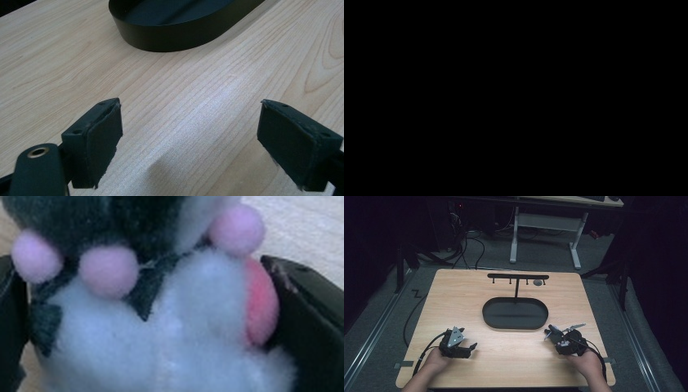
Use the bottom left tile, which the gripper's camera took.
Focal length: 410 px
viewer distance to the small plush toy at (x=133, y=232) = 5.9 centimetres
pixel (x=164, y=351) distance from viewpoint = 6.7 centimetres
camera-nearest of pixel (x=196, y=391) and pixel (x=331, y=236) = Pixel (x=196, y=391)
